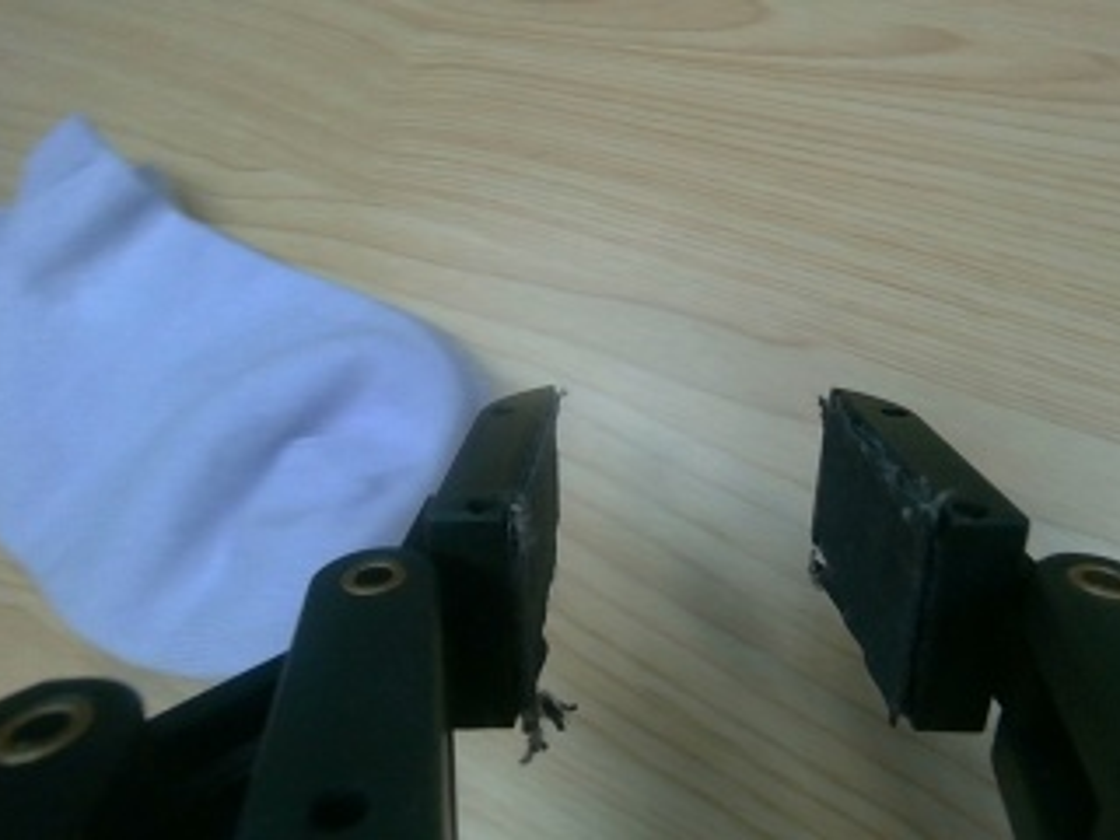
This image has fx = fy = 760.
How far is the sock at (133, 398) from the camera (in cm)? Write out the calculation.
Real size ≈ 8.7 cm
Endpoints: (32, 571), (227, 239)
Size in the image = √((227 - 32)² + (571 - 239)²) = 385 px
Distance = focal length × real size / size in the image = 760 × 8.7 / 385 = 17.2 cm
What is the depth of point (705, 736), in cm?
12.3
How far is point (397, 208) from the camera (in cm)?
19.3
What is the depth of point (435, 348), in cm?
16.1
